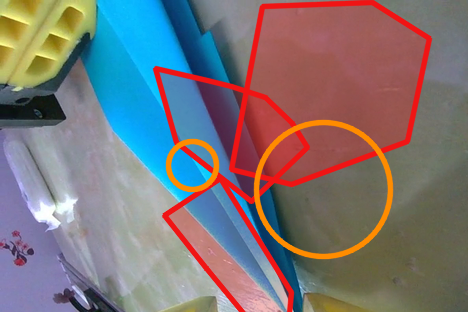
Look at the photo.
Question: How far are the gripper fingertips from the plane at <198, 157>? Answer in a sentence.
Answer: I estimate 5.2 centimetres.

